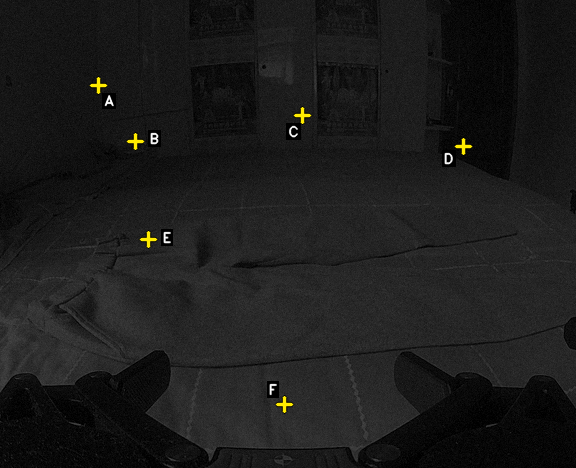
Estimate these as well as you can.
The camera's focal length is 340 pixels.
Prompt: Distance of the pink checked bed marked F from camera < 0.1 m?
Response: no

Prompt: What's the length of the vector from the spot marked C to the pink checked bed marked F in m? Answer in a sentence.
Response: My estimate is 2.2 m.

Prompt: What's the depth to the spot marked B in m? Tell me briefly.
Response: 2.2 m from the camera.

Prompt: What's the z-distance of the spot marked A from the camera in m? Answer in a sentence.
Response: That's 1.9 m.

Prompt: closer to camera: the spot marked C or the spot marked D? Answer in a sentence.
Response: I'd say the spot marked C.

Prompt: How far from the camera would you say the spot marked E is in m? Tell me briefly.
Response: Roughly 0.7 m from the viewpoint.

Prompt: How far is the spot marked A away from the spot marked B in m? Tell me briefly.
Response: Just about 0.5 m.

